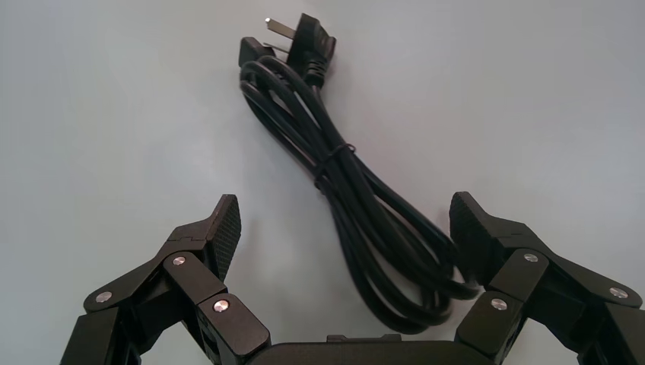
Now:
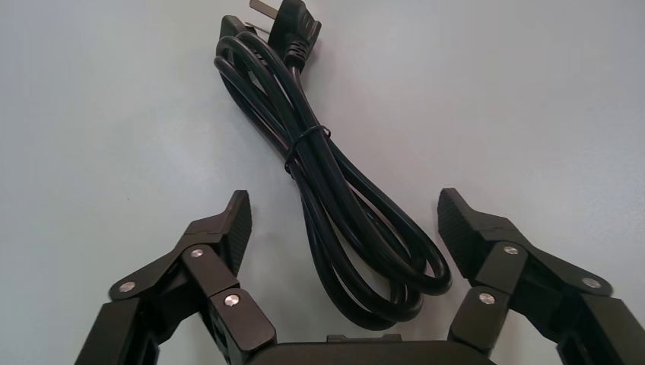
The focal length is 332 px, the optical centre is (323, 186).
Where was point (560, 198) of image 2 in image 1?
[582, 198]
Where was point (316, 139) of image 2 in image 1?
[343, 157]
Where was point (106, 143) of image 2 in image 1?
[142, 168]
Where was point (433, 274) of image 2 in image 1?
[462, 280]
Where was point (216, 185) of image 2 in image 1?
[248, 203]
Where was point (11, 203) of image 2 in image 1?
[60, 229]
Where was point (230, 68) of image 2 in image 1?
[255, 91]
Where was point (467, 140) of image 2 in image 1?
[486, 146]
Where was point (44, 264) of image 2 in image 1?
[95, 285]
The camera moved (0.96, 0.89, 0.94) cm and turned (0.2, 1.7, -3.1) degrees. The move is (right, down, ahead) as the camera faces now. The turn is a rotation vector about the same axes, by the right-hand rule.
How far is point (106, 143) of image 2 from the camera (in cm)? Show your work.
In image 1: (142, 168)
Lens distortion: small
Corrected for the turn = (142, 168) rotated by (-0.2, -1.7, 3.1) degrees = (130, 159)
Shift in x = 130 − 106 = 24 px
Pixels from centre = 130 − 323 = -193 px
Depth = (focal length × move right − pixels from centre × move ahead) ÷ shift = (332 × 0.96 − (-193) × 0.94) ÷ 24 = (318.72 − (-181.42)) ÷ 24 = 500.14 ÷ 24 = 20.8 cm
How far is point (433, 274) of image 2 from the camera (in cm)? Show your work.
In image 1: (462, 280)
Lens distortion: small
Corrected for the turn = (462, 280) rotated by (-0.2, -1.7, 3.1) degrees = (445, 287)
Shift in y = 287 − 274 = 13 px
Pixels from centre = 287 − 186 = 101 px
Depth = (focal length × move down − pixels from centre × move ahead) ÷ shift = (332 × 0.89 − 101 × 0.94) ÷ 13 = (295.48 − 94.94) ÷ 13 = 200.54 ÷ 13 = 15.4 cm
